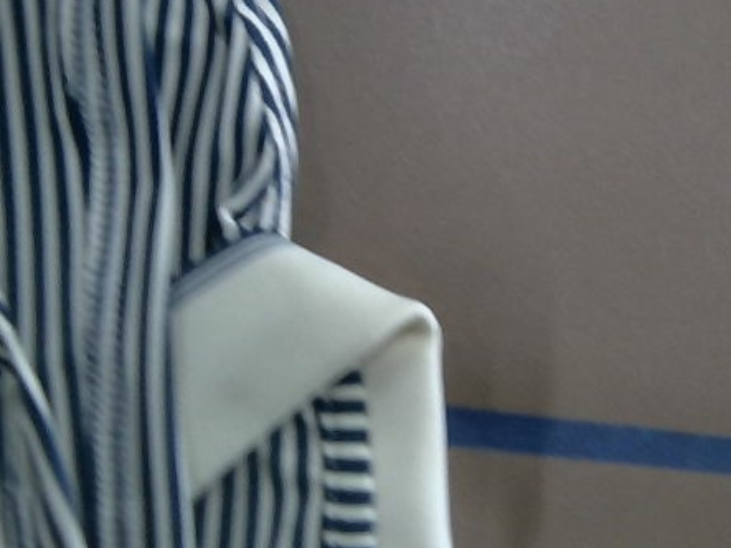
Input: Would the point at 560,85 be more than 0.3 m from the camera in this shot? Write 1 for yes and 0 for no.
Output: 0
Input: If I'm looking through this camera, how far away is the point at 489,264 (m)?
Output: 0.196 m
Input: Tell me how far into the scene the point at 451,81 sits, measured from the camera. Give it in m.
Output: 0.198 m
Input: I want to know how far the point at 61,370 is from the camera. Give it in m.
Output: 0.173 m
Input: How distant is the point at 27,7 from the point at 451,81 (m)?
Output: 0.104 m
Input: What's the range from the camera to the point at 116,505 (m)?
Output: 0.170 m
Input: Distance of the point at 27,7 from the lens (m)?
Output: 0.180 m
